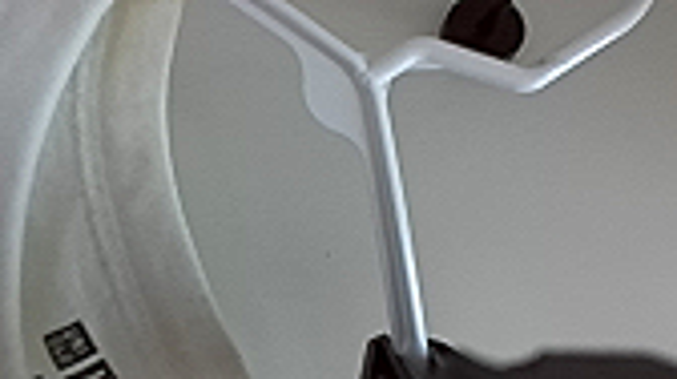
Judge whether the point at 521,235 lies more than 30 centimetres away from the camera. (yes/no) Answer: No.
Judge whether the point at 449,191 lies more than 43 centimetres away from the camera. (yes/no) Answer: No.
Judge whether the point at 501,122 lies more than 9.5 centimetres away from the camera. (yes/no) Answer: Yes.
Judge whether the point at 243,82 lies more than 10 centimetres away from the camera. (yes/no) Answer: Yes.
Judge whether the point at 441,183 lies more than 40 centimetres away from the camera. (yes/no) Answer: No.
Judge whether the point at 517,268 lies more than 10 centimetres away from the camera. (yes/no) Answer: Yes.
